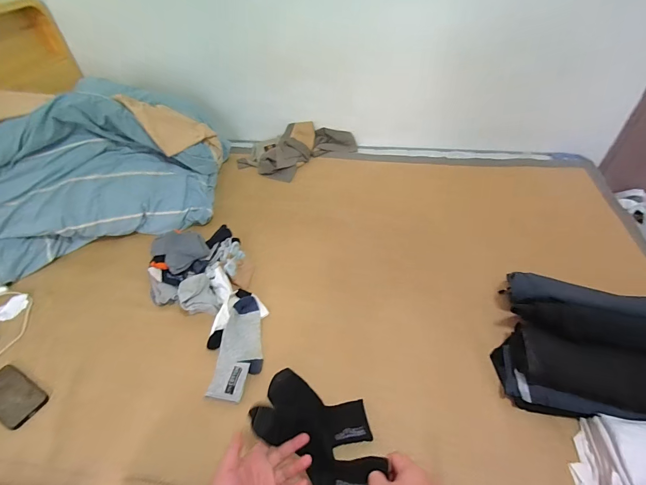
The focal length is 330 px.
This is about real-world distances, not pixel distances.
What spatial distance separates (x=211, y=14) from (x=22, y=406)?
1.22 m

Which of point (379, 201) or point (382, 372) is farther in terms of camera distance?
point (379, 201)

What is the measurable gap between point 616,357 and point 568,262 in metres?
0.27

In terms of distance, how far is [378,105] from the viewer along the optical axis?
126.8 centimetres

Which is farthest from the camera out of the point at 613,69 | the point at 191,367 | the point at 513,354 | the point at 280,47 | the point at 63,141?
the point at 280,47

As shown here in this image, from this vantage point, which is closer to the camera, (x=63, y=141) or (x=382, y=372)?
(x=382, y=372)

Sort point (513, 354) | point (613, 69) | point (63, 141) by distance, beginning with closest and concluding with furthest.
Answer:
point (513, 354) → point (63, 141) → point (613, 69)

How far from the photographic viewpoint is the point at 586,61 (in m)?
1.00

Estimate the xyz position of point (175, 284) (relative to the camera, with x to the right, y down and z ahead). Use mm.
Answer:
(-369, 105, 827)

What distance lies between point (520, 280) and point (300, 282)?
0.50 m

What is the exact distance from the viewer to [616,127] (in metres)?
1.05

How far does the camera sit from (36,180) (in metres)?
0.84

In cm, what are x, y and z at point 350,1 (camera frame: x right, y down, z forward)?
(9.0, -79.6, 109.4)

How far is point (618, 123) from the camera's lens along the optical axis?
41.03 inches

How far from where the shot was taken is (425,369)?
675mm

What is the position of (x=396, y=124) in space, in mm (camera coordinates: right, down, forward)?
(289, -464, 1299)

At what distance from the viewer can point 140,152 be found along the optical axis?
0.97 meters

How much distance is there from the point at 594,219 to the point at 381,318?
2.312ft

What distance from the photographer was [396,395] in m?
0.65

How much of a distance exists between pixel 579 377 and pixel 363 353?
1.257ft

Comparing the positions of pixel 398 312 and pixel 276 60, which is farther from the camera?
pixel 276 60

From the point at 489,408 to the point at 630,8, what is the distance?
1111mm

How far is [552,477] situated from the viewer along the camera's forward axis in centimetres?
52.6
